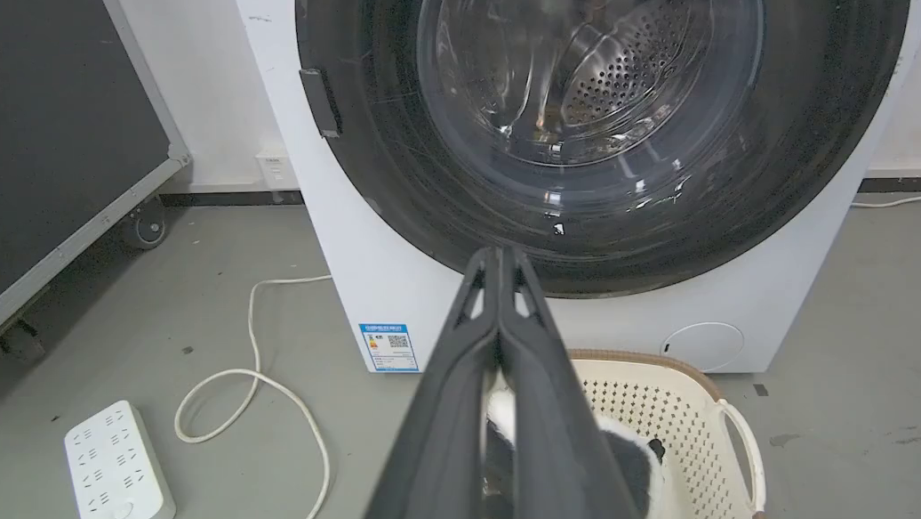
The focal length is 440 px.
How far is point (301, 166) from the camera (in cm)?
45.9
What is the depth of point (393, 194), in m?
0.44
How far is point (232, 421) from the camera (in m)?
0.66
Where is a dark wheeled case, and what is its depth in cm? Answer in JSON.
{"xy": [44, 123], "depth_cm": 73.7}
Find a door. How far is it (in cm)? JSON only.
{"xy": [372, 150], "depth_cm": 41.7}
